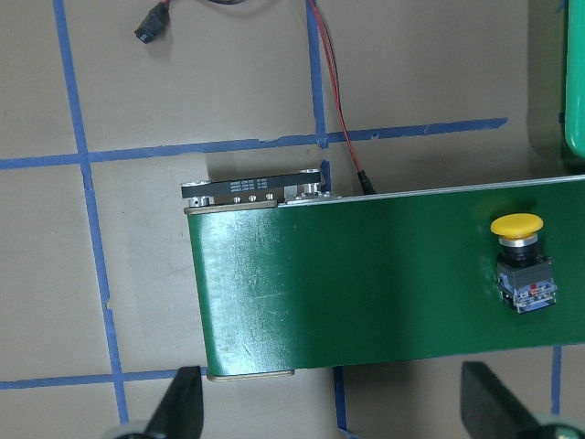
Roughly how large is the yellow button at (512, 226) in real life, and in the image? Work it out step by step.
True span: about 4.2 cm
Edge pixels: (491, 229), (543, 223)
Span in the image = sqrt((543 - 491)^2 + (229 - 223)^2) = 52 px
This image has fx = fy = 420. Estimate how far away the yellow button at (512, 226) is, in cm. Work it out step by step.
Distance from the camera = focal length * true span / span in the image = 420 * 4.2 / 52 = 33.9 cm
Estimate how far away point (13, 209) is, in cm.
42.9
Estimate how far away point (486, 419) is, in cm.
12.5
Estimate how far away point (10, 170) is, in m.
0.423
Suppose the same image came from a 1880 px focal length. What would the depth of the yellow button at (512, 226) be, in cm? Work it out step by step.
Distance from the camera = focal length * true span / span in the image = 1880 * 4.2 / 52 = 151.8 cm
